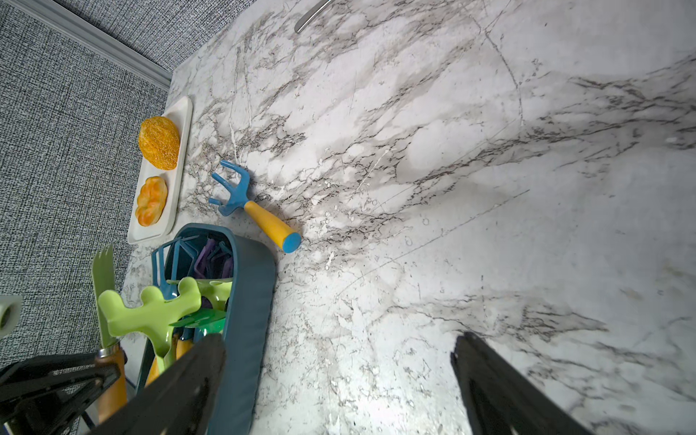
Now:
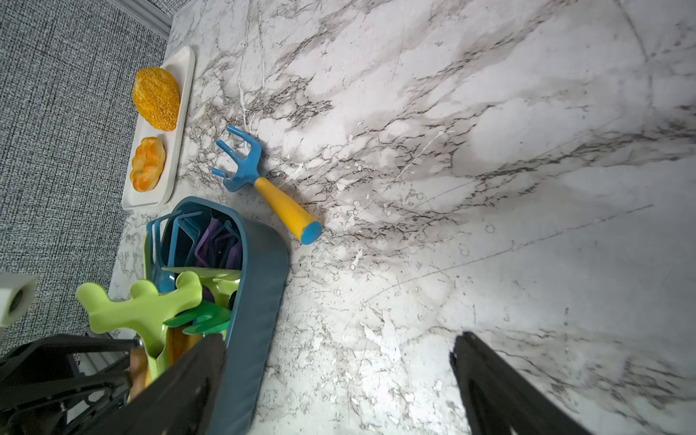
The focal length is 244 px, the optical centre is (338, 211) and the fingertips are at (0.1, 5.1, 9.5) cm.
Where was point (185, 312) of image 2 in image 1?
[186, 316]
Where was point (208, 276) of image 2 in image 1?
[206, 286]
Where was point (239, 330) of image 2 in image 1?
[234, 332]
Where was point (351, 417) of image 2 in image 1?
[331, 397]
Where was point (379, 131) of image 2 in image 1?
[341, 154]
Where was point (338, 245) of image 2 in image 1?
[314, 251]
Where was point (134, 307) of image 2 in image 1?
[144, 314]
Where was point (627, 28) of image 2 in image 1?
[503, 65]
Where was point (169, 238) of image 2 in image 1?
[171, 259]
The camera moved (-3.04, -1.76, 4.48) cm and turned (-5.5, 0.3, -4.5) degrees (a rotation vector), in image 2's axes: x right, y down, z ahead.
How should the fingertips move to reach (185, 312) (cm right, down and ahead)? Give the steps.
Match in image 1: (186, 316)
Lens distortion: small
Corrected for the turn = (186, 316) rotated by (5.5, -0.3, 4.5) degrees = (183, 278)
Parallax in y = 278 - 312 = -34 px
Pixels from centre = 278 - 211 = 67 px
Depth = (focal length * move down - pixels from centre * move ahead) / parallax = (244 * (-1.76) - 67 * 4.48) / (-34) = (-429.44 - 300.16) / (-34) = -729.6 / (-34) = 21.5 cm
Right of the camera ~ -13.6 cm
Down from the camera ~ 8.3 cm
Offset = (right, down, depth) - fingertips = (-13.6, 8.3, 21.5) - (0.1, 5.1, 9.5) = (-13.7, 3.2, 12.0) cm
Between the fingers? no
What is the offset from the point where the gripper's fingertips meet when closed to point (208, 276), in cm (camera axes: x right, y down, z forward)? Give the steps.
Match in image 1: (206, 286)
Lens distortion: small, but non-square pixels can throw off triangulation
Depth by eye ~ 22.3 cm
Right of the camera ~ -11.8 cm
Down from the camera ~ 5.6 cm
Offset = (right, down, depth) - fingertips = (-11.8, 5.6, 22.3) - (0.1, 5.1, 9.5) = (-11.9, 0.5, 12.8) cm
Between the fingers? no
